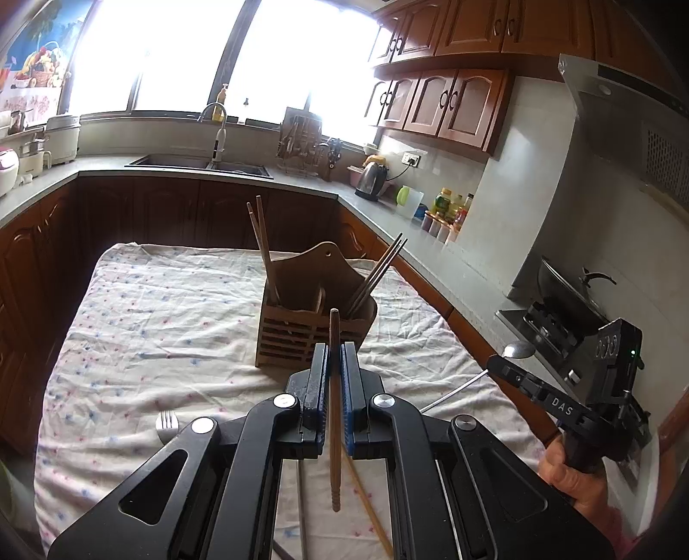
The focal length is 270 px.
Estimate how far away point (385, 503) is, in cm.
23.2
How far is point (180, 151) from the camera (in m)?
1.40
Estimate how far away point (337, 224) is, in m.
1.36
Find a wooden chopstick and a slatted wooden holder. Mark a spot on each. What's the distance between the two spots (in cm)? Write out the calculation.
Wooden chopstick: pixel (362, 493), depth ≈ 24.0 cm
Slatted wooden holder: pixel (290, 329), depth ≈ 34.1 cm
Difference across the image ≈ 20.7 cm
Depth difference = 34.1 - 24.0 = 10.1 cm
Distance = sqrt(difference across the image^2 + depth difference^2) = sqrt(20.7^2 + 10.1^2) = 23.0 cm
